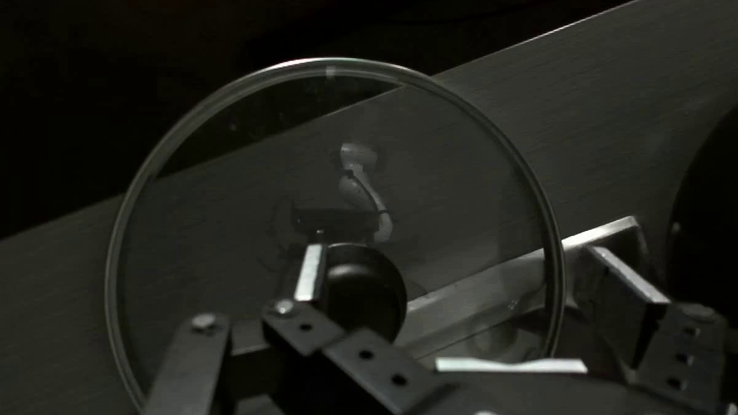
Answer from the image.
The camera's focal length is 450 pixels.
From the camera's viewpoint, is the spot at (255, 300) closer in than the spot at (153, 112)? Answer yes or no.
Yes.

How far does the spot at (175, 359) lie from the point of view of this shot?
9.5 cm.

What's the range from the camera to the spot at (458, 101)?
24.9 cm.

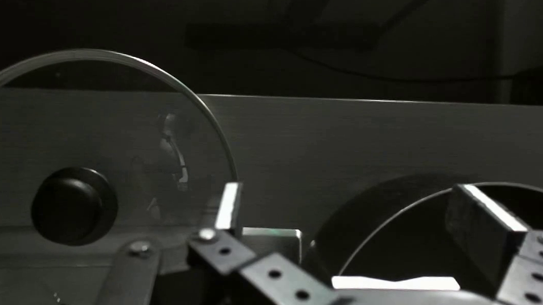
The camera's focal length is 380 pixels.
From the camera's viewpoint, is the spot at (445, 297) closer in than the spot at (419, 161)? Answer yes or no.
Yes.

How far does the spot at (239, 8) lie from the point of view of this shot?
107.3 cm.

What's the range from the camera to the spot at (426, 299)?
9.1 cm.

